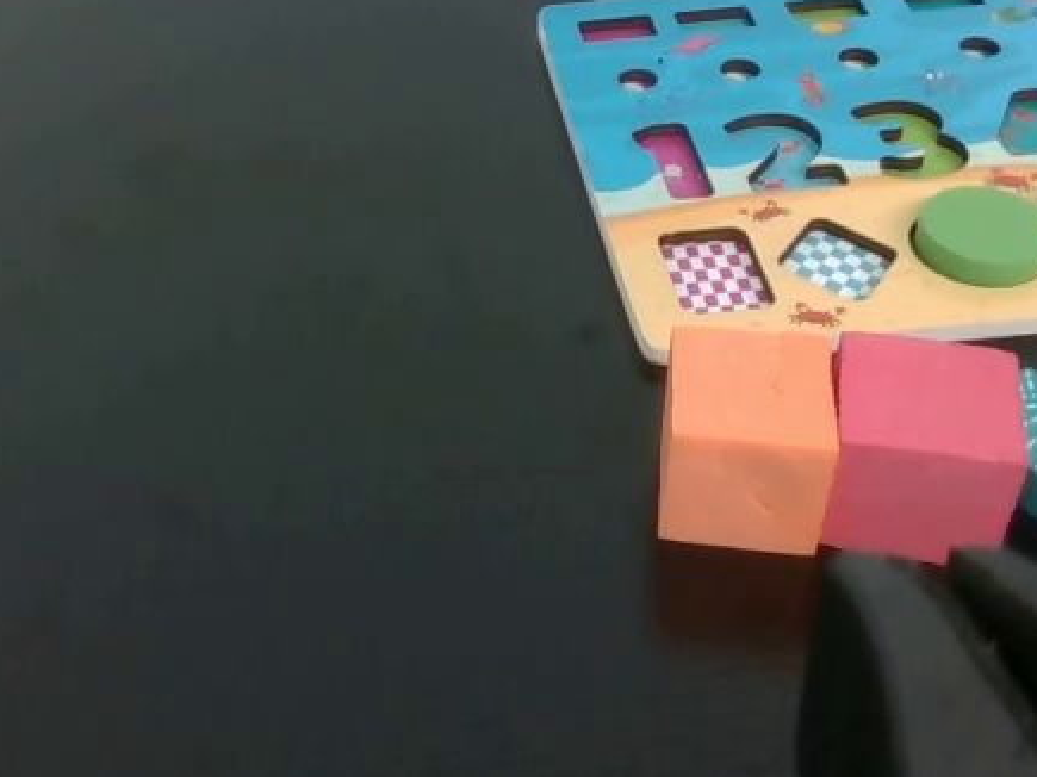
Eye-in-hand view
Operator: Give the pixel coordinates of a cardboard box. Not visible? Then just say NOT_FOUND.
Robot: NOT_FOUND
